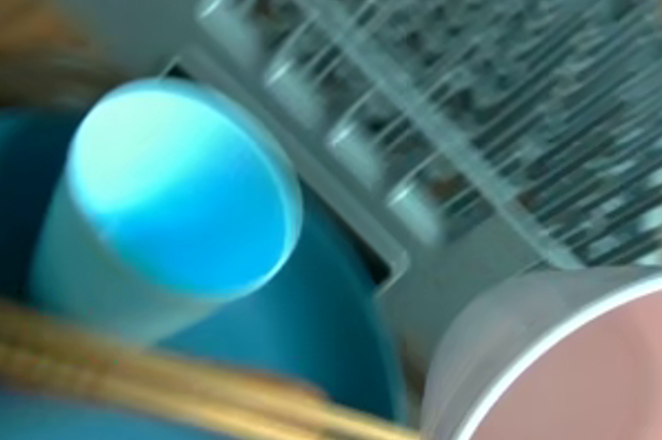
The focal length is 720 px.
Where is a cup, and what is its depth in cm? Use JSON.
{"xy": [172, 225], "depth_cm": 28.2}
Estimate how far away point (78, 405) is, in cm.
26.2
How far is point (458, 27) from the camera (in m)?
0.539
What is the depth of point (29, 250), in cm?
27.1
